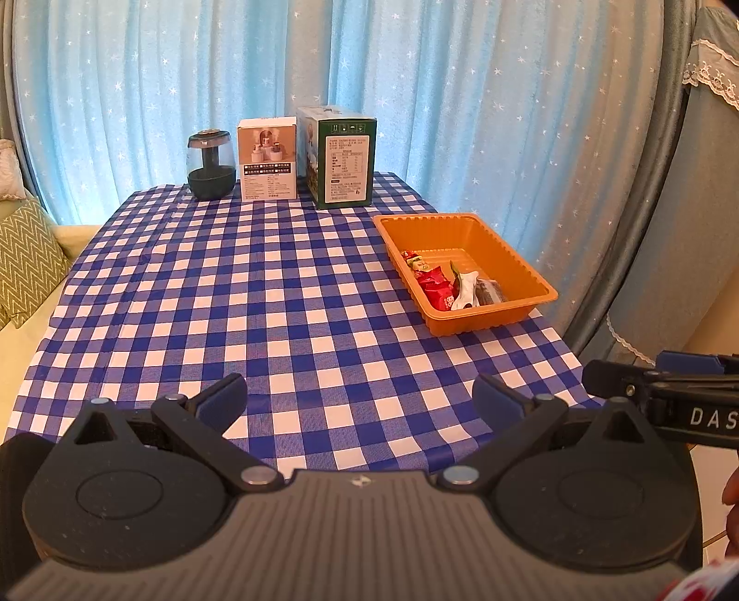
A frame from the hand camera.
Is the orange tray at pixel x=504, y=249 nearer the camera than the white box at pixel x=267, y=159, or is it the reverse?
The orange tray.
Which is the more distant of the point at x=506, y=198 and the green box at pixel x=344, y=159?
The point at x=506, y=198.
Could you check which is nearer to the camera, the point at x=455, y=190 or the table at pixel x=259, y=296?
The table at pixel x=259, y=296.
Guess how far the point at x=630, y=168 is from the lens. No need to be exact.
~88 cm.
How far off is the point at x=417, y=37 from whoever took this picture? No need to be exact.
~76 cm.
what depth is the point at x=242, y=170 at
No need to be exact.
~74 cm.
